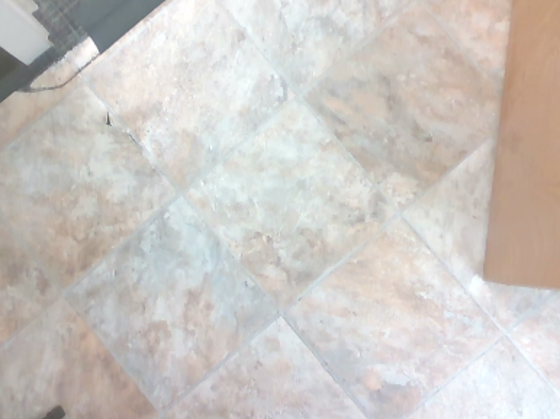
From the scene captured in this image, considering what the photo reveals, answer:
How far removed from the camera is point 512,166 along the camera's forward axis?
41.18 inches

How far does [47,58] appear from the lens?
116.9cm

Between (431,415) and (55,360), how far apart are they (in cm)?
48.5

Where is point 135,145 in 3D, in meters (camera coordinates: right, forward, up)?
(-0.191, 1.155, 0.084)

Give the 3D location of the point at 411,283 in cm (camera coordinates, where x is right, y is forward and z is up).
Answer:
(16.9, 114.0, -9.5)

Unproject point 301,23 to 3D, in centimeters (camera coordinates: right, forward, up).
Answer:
(2.8, 116.0, 24.7)

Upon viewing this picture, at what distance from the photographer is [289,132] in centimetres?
115.3

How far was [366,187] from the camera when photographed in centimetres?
114.8

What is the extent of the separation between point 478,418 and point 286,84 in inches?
19.33

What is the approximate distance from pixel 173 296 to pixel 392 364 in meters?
0.294

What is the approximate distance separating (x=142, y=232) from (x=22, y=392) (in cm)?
25.6

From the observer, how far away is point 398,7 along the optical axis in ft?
3.798

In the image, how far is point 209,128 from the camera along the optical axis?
3.789ft

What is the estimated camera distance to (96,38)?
45.98 inches

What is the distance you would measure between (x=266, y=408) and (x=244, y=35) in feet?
1.596

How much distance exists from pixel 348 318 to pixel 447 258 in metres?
0.148

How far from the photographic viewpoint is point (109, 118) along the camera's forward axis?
1.158m

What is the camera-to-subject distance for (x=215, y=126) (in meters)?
1.155
